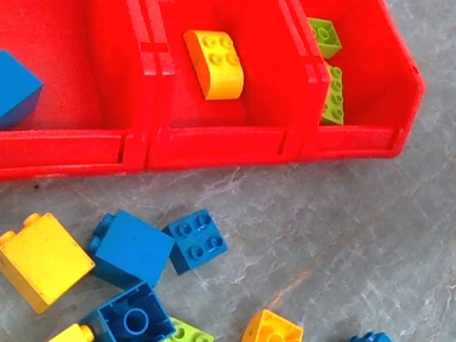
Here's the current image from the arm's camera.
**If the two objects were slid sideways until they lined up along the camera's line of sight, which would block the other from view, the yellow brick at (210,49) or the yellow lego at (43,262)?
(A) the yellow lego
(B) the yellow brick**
A

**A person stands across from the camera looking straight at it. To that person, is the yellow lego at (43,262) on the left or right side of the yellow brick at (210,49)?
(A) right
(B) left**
A

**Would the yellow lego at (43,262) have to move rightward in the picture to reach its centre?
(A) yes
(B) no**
A

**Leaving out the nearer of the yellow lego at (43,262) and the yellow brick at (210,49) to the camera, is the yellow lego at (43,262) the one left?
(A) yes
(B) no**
B

